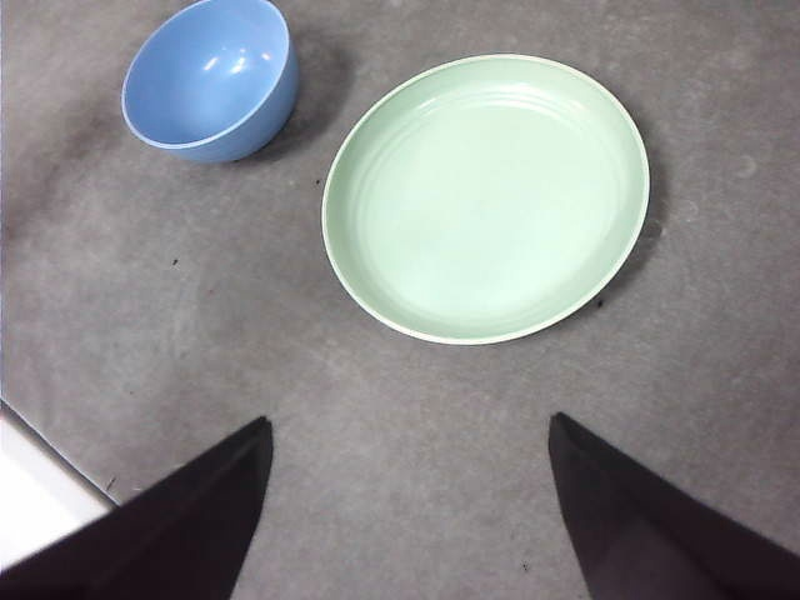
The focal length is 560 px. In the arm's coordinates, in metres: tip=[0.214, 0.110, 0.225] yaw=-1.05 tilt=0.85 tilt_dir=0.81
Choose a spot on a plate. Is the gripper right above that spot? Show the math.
Plate: at (486, 199)
Going straight down, the gripper lands at: (525, 511)
Error right in the picture ≈ -0.009 m
Error up in the picture ≈ 0.187 m
Picture right, in the arm's axes = (cos(yaw), sin(yaw)) = (cos(-1.05), sin(-1.05)) = (0.498, -0.867)
Picture up, in the arm's axes = (-sin(yaw), cos(yaw)) = (0.867, 0.498)
Move = error right * picture right + error up * picture up = -0.009 * (0.498, -0.867) + 0.187 * (0.867, 0.498) = (0.158, 0.101) m
New position = tip + move = (0.214, 0.110) + (0.158, 0.101) = (0.372, 0.211) m
Distance to move = sqrt(0.158^2 + 0.101^2) = 0.188 m
Lined up (within 0.02 m)? 0.188 >= 0.02, so no
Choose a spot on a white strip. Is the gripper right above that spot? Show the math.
White strip: at (31, 501)
Going straight down, the gripper lands at: (525, 511)
Error right in the picture ≈ -0.327 m
Error up in the picture ≈ 0.007 m
Picture right, in the arm's axes = (cos(yaw), sin(yaw)) = (cos(-1.05), sin(-1.05)) = (0.498, -0.867)
Picture up, in the arm's axes = (-sin(yaw), cos(yaw)) = (0.867, 0.498)
Move = error right * picture right + error up * picture up = -0.327 * (0.498, -0.867) + 0.007 * (0.867, 0.498) = (-0.157, 0.287) m
New position = tip + move = (0.214, 0.110) + (-0.157, 0.287) = (0.057, 0.397) m
Distance to move = sqrt((-0.157)^2 + 0.287^2) = 0.327 m
Lined up (within 0.02 m)? 0.327 >= 0.02, so no
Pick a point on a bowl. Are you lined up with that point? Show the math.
Bowl: at (210, 78)
Going straight down, the gripper lands at: (525, 511)
Error right in the picture ≈ -0.225 m
Error up in the picture ≈ 0.330 m
Picture right, in the arm's axes = (cos(yaw), sin(yaw)) = (cos(-1.05), sin(-1.05)) = (0.498, -0.867)
Picture up, in the arm's axes = (-sin(yaw), cos(yaw)) = (0.867, 0.498)
Move = error right * picture right + error up * picture up = -0.225 * (0.498, -0.867) + 0.330 * (0.867, 0.498) = (0.174, 0.359) m
New position = tip + move = (0.214, 0.110) + (0.174, 0.359) = (0.388, 0.469) m
Distance to move = sqrt(0.174^2 + 0.359^2) = 0.399 m
Lined up (within 0.02 m)? 0.399 >= 0.02, so no
